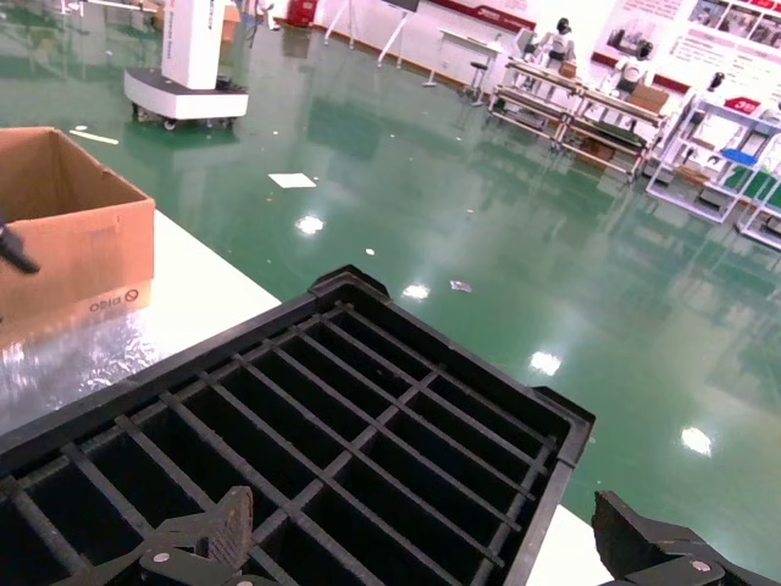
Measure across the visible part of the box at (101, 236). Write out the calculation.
True size ≈ 14.3 cm
Edge pixels: (20, 236), (153, 236)
Size in the image = 153 − 20 = 133 px
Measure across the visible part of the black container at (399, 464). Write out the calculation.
True size ≈ 47.8 cm
Edge pixels: (25, 426), (591, 426)
Size in the image = 591 − 25 = 566 px
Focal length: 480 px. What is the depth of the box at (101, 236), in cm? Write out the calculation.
Depth = focal length × true size / size in the image = 480 × 14.3 / 133 = 51.6 cm
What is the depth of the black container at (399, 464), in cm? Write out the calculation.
Depth = focal length × true size / size in the image = 480 × 47.8 / 566 = 40.5 cm
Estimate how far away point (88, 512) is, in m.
0.336
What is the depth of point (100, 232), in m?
0.547
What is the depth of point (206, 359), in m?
0.434
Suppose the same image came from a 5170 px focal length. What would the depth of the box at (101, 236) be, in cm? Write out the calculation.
Depth = focal length × true size / size in the image = 5170 × 14.3 / 133 = 555.9 cm
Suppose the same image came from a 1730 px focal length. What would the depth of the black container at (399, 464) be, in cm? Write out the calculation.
Depth = focal length × true size / size in the image = 1730 × 47.8 / 566 = 146.1 cm
